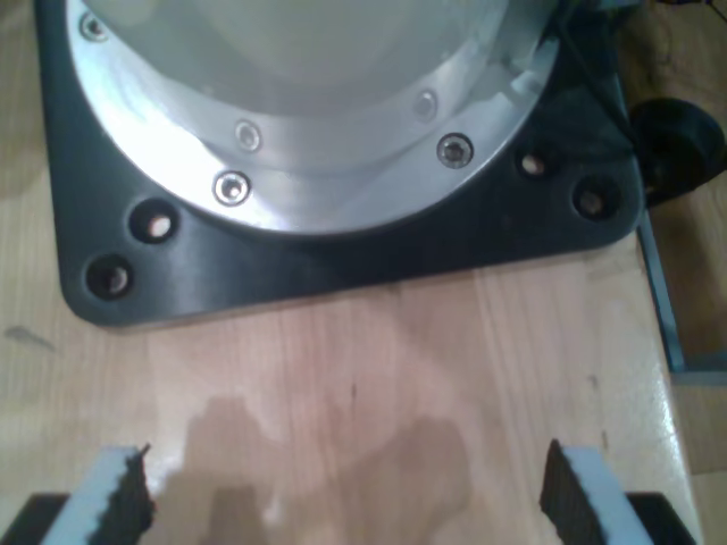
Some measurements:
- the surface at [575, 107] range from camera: 17.6 cm
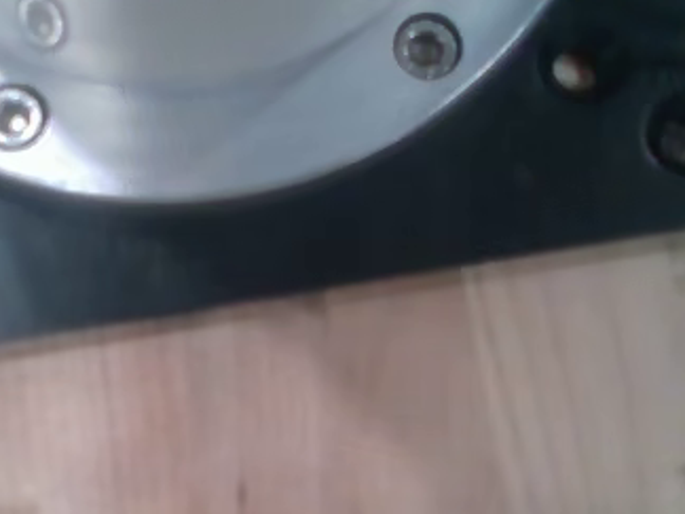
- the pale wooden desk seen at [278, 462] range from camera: 17.2 cm
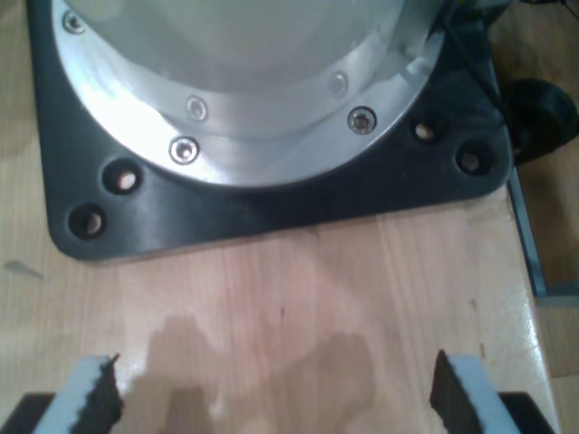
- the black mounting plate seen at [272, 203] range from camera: 17.3 cm
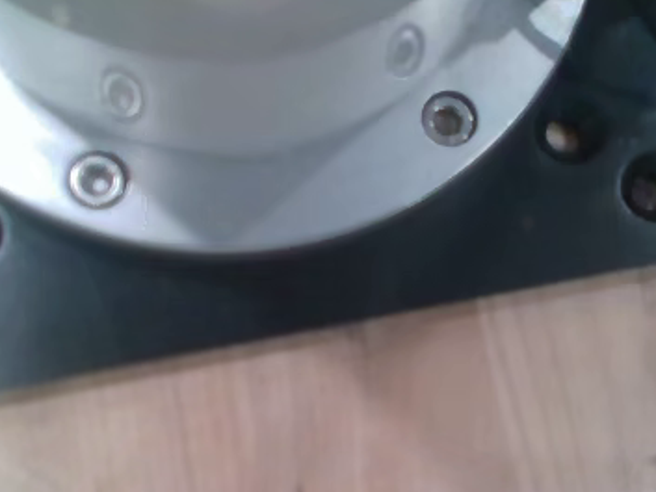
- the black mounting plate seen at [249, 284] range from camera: 17.9 cm
